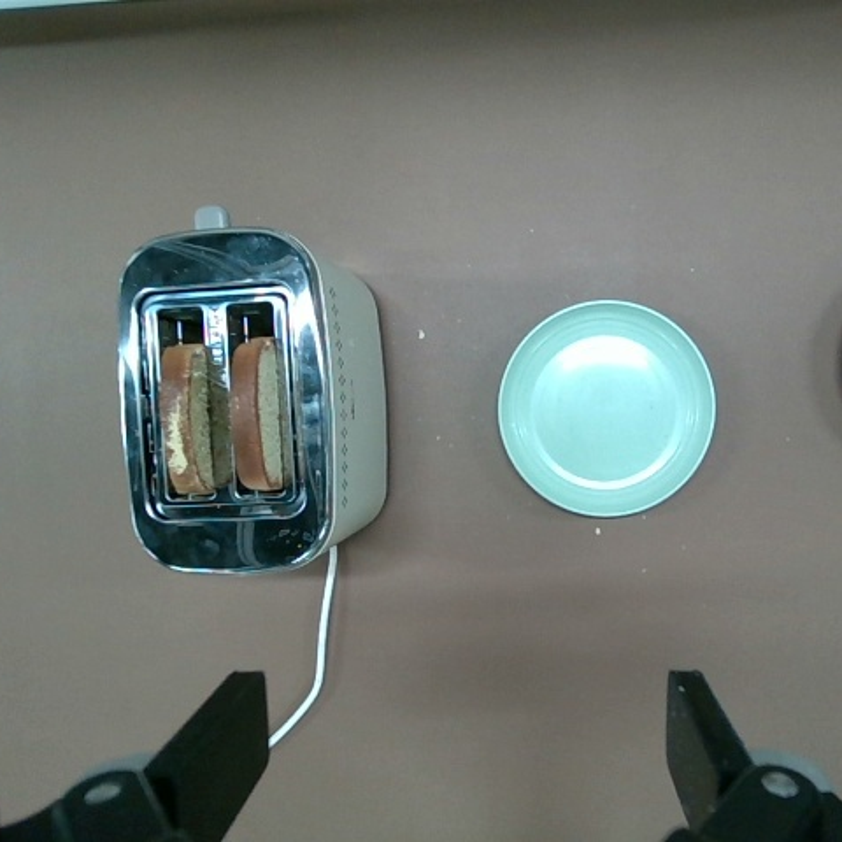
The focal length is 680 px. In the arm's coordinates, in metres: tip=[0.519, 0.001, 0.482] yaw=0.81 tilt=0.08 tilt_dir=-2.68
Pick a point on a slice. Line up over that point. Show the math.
Slice: pixel (255, 369)
Going straight down, the gripper lands at: (543, 464)
Gap right in the picture ≈ -0.179 m
Gap up in the picture ≈ 0.088 m
Picture right, in the arm's axes = (cos(yaw), sin(yaw)) = (cos(0.81), sin(0.81)) = (0.689, 0.724)
Picture up, in the arm's axes = (-sin(yaw), cos(yaw)) = (-0.724, 0.689)
Move = gap right × picture right + gap up × picture up = -0.179 × (0.689, 0.724) + 0.088 × (-0.724, 0.689) = (-0.187, -0.069) m
Target = tip + move = (0.519, 0.001) + (-0.187, -0.069) = (0.332, -0.068) m
Distance to move = √((-0.187)² + (-0.069)²) = 0.199 m
Lined up to begin with (within 0.02 m)? 0.199 ≥ 0.02, so no
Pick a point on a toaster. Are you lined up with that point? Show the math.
Toaster: pixel (220, 285)
Going straight down, the gripper lands at: (543, 464)
Gap right in the picture ≈ -0.217 m
Gap up in the picture ≈ 0.150 m
Picture right, in the arm's axes = (cos(yaw), sin(yaw)) = (cos(0.81), sin(0.81)) = (0.689, 0.724)
Picture up, in the arm's axes = (-sin(yaw), cos(yaw)) = (-0.724, 0.689)
Move = gap right × picture right + gap up × picture up = -0.217 × (0.689, 0.724) + 0.150 × (-0.724, 0.689) = (-0.258, -0.054) m
Target = tip + move = (0.519, 0.001) + (-0.258, -0.054) = (0.261, -0.053) m
Distance to move = √((-0.258)² + (-0.054)²) = 0.264 m
Lined up (within 0.02 m)? 0.264 ≥ 0.02, so no
